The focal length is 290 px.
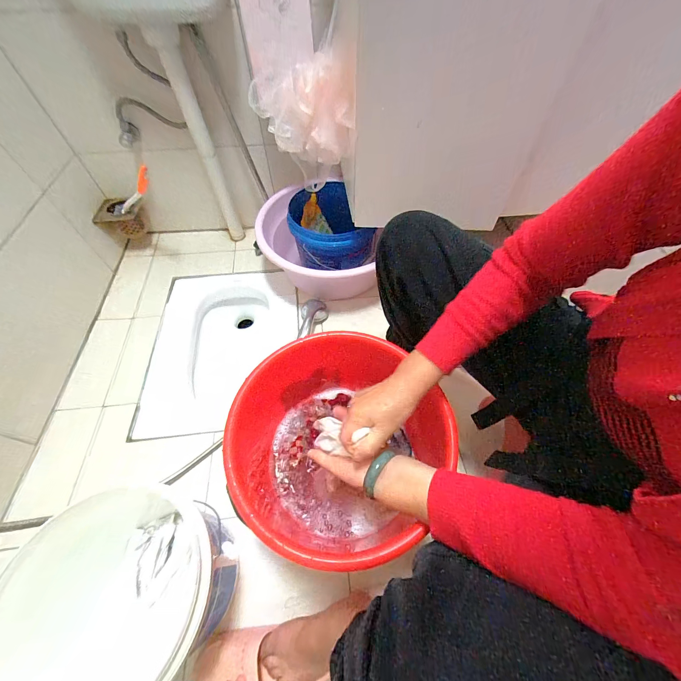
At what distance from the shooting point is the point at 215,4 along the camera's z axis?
0.622 meters

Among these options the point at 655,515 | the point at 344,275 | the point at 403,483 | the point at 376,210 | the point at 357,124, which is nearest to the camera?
the point at 655,515

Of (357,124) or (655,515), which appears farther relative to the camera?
(357,124)

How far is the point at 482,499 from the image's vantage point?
0.308 meters

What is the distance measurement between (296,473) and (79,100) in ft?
3.652

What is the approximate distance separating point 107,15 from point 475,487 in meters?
1.150

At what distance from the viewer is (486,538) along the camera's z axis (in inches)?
11.13

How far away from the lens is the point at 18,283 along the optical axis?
0.741 m

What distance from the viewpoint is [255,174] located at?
3.181 feet

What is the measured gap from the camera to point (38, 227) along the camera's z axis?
0.778 meters

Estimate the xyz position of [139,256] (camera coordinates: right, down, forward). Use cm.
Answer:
(-70.1, -29.2, 101.5)

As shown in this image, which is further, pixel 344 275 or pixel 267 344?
pixel 267 344

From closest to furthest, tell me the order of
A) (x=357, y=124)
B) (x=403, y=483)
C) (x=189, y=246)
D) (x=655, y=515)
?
(x=655, y=515)
(x=403, y=483)
(x=357, y=124)
(x=189, y=246)

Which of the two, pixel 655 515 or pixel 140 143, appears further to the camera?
pixel 140 143

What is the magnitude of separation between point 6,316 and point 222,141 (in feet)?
2.424

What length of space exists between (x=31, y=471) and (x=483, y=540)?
0.910m

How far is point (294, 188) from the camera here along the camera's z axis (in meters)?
0.966

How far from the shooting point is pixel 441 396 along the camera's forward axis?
435mm

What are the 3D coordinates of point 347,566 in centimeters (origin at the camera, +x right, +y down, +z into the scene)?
(0.8, 25.7, 33.2)

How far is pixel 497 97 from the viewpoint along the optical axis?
54.0 centimetres

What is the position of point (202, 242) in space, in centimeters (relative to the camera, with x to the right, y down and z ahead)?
(-51.3, -36.3, 108.2)

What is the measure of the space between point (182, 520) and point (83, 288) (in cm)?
74.8

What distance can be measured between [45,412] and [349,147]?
0.958 metres
